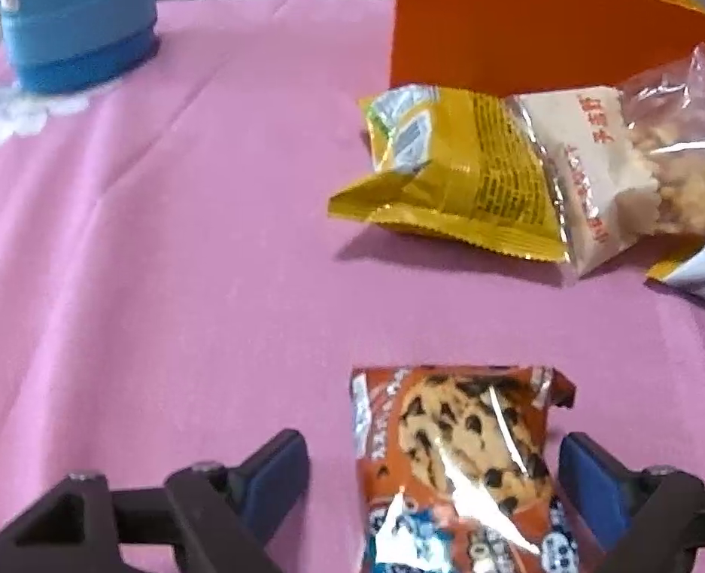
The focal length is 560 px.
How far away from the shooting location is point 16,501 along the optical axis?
147 millimetres

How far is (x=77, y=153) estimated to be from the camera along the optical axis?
290mm

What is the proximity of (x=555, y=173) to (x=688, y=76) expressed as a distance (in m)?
0.09

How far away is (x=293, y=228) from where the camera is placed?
0.781 ft

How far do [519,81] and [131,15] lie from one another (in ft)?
0.91

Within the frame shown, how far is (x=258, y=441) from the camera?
166 mm

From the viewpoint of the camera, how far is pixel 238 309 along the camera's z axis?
0.672 feet

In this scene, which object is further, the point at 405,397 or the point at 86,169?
the point at 86,169

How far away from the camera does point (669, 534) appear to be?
0.07 m

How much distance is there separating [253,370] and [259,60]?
10.44 inches

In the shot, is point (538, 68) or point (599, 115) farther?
point (538, 68)

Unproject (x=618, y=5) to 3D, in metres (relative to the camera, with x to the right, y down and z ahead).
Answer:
(0.118, -0.134, 0.216)

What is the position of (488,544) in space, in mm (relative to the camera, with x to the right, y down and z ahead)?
(27, 54, 107)

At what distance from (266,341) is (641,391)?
5.27 inches

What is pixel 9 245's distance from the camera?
23.4cm

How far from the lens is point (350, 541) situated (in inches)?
5.67

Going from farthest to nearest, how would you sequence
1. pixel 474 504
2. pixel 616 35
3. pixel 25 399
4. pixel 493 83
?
pixel 493 83
pixel 616 35
pixel 25 399
pixel 474 504

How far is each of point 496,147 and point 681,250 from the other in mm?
96

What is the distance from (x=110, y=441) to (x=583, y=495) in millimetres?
140

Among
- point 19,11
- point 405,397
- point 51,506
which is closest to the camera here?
point 51,506

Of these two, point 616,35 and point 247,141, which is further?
point 247,141

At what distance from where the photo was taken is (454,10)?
0.24 metres

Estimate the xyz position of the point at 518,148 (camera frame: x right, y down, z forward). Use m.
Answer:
(0.070, -0.060, 0.229)
